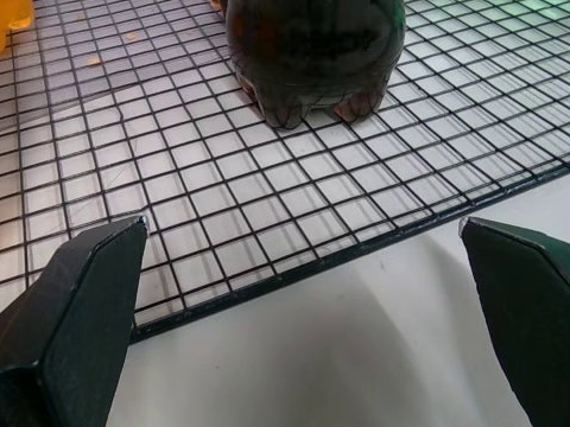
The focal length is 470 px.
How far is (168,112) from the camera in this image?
206mm

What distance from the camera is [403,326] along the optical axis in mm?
135

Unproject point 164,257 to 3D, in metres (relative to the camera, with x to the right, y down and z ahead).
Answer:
(-0.040, 0.015, 0.153)

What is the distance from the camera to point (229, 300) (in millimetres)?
141

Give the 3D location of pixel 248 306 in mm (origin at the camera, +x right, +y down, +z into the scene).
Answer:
(-11, 28, 141)

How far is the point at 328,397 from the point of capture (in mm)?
122

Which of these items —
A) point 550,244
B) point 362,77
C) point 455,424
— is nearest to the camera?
point 550,244

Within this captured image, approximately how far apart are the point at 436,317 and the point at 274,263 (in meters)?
0.051

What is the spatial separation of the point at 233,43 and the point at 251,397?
0.119 meters

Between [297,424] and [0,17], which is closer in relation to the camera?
[297,424]

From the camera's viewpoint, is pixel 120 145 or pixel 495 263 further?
pixel 120 145

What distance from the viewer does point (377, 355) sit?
13.0 centimetres

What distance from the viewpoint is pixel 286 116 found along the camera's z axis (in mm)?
182

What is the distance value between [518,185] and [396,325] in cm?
7.2

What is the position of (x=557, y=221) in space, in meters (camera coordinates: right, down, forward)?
(0.089, 0.003, 0.155)

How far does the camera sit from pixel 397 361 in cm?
12.8

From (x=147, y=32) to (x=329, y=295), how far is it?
0.629 feet

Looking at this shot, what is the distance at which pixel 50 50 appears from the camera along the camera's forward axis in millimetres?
249

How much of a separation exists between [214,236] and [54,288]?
0.091m

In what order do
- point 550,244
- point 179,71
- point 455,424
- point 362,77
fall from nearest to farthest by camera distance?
point 550,244 < point 455,424 < point 362,77 < point 179,71

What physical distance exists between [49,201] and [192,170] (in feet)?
0.181

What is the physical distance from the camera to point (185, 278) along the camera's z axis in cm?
14.8
